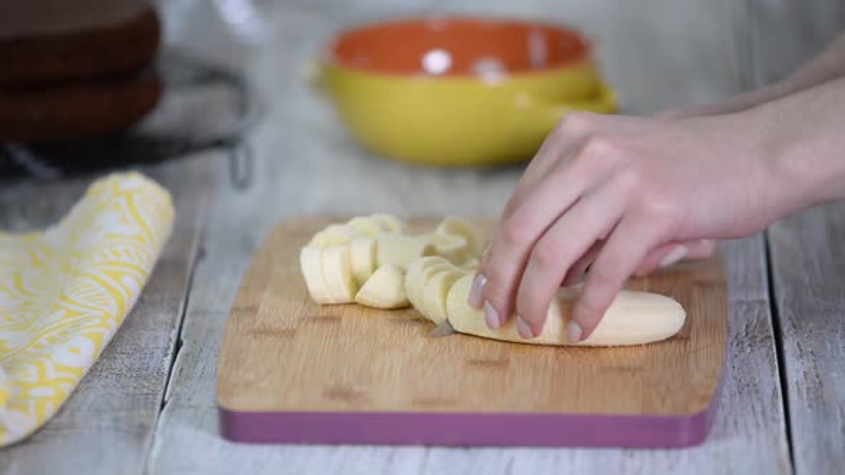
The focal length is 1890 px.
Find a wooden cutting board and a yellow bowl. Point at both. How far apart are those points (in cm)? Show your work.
Wooden cutting board: pixel (454, 372), depth ≈ 90.6 cm
Yellow bowl: pixel (459, 86), depth ≈ 122.3 cm
Difference across the image ≈ 16.3 cm
Depth difference = 122.3 - 90.6 = 31.7 cm
Straight-line distance = sqrt(difference across the image^2 + depth difference^2) = sqrt(16.3^2 + 31.7^2) = 35.6 cm
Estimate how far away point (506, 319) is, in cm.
92.3
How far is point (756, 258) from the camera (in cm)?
110.4
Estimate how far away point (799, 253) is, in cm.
111.0
